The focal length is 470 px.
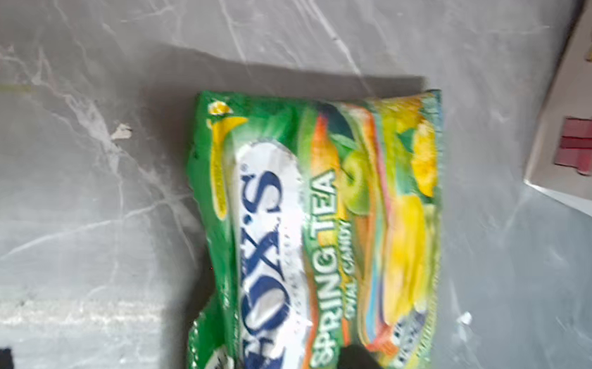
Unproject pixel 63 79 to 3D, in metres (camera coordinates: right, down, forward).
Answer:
(-0.080, -0.033, 0.148)

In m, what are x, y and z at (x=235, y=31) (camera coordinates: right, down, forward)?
(-0.025, -0.059, 0.189)

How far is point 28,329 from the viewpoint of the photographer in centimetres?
15.9

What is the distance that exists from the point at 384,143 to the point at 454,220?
11.0 cm

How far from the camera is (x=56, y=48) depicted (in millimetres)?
144

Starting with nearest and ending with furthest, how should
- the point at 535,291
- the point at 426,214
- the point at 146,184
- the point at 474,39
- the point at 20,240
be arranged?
the point at 20,240
the point at 146,184
the point at 426,214
the point at 474,39
the point at 535,291

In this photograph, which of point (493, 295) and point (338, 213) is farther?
point (493, 295)

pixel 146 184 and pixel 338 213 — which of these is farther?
pixel 338 213

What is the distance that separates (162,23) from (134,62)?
0.060ft

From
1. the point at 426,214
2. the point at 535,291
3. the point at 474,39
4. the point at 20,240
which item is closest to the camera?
the point at 20,240

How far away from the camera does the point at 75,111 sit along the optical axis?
0.15 m

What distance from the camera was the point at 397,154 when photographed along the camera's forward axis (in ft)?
0.73

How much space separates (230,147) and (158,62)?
0.135ft

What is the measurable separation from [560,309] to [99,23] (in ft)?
1.24

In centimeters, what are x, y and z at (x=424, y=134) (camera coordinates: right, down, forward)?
(5.6, -2.3, 23.7)

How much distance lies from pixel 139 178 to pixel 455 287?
21.4 cm

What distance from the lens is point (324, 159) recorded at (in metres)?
0.20

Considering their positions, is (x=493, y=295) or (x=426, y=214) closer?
(x=426, y=214)

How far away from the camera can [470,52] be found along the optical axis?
0.952 ft

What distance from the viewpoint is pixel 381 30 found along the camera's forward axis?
24.3 centimetres

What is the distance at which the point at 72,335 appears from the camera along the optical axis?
171mm

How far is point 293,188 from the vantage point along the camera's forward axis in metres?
0.19

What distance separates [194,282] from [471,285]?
0.635 ft
